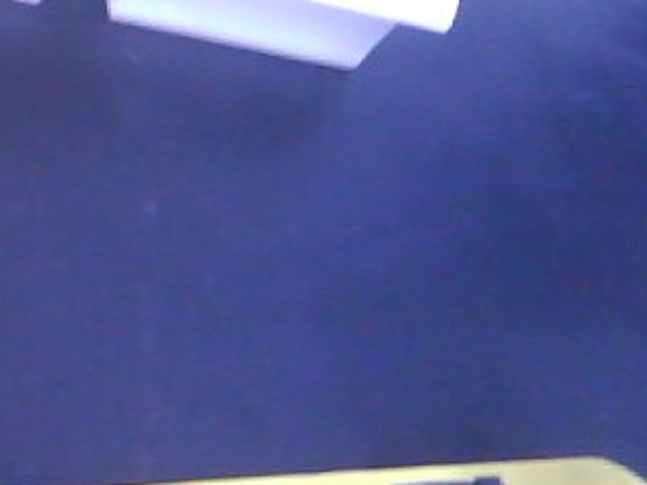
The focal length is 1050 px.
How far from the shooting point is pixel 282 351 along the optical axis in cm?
40.0

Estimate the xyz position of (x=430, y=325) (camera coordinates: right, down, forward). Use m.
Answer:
(0.045, 0.036, 0.448)

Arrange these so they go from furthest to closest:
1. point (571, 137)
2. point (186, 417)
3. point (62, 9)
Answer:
point (571, 137) → point (62, 9) → point (186, 417)

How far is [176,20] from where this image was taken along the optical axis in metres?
0.47

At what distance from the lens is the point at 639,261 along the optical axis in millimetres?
549

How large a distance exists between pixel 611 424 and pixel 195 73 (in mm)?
239

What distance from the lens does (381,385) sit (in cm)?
41.5

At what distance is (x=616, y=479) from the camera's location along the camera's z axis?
0.40 metres

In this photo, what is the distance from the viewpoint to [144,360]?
14.43 inches

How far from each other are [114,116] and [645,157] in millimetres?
322

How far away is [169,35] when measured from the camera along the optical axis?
1.553 ft

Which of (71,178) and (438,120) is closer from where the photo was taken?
(71,178)

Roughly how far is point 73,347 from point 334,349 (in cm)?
10.8

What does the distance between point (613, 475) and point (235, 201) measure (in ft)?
0.59

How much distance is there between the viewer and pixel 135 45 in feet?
1.50

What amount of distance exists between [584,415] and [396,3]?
0.20m

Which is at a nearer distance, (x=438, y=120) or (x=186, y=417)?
(x=186, y=417)

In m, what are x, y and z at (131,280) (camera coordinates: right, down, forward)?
(-0.071, 0.014, 0.384)

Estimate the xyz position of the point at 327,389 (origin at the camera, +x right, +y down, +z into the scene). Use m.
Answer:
(0.002, 0.056, 0.400)

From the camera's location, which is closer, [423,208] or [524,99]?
[423,208]

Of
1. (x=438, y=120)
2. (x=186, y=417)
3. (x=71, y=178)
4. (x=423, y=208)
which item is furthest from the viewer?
(x=438, y=120)

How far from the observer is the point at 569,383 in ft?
1.54

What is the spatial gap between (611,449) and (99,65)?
272mm
